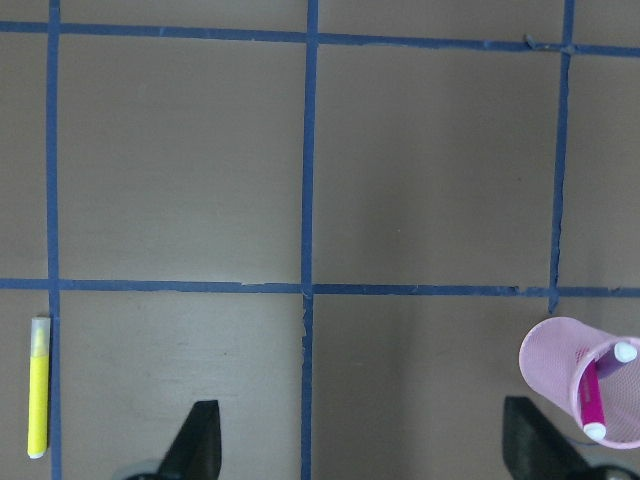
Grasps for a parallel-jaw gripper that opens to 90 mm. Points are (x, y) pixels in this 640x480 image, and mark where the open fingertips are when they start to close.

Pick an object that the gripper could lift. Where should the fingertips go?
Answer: [[25, 392], [65, 395]]

